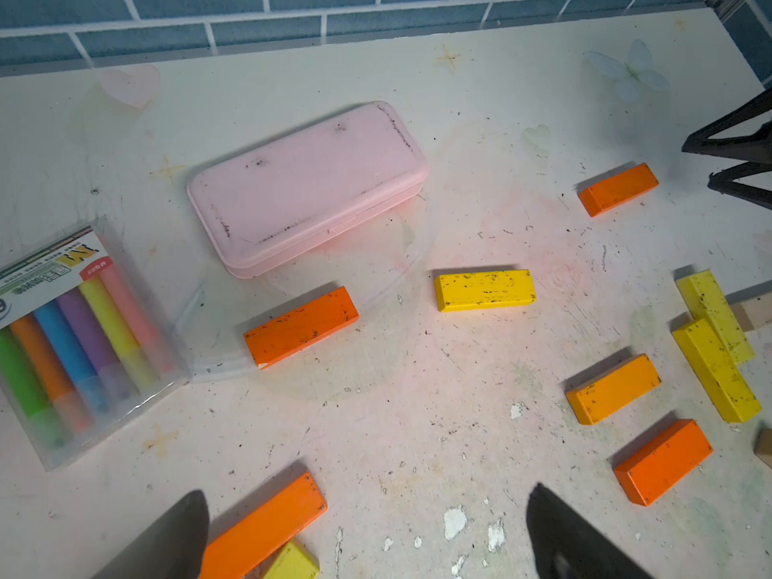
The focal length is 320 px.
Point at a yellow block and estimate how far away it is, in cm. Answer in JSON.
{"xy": [726, 387], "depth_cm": 30.0}
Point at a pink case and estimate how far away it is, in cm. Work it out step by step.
Location: (298, 189)
Edges: (209, 234), (408, 134)
Size in pixels = √((408 − 209)² + (234 − 134)²) = 223 px
Actual size ≈ 19.3 cm
Distance = focal length × actual size ÷ size in pixels = 320 × 19.3 ÷ 223 = 27.7 cm
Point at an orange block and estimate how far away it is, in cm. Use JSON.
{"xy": [674, 453], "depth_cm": 27.8}
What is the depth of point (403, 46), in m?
0.367
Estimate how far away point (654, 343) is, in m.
0.319
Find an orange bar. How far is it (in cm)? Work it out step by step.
Location: (279, 519)
Edges: (248, 515), (274, 551)
Size in pixels = √((274 − 248)² + (551 − 515)²) = 44 px
Actual size ≈ 2.9 cm
Distance = focal length × actual size ÷ size in pixels = 320 × 2.9 ÷ 44 = 21.1 cm
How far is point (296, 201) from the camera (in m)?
0.267
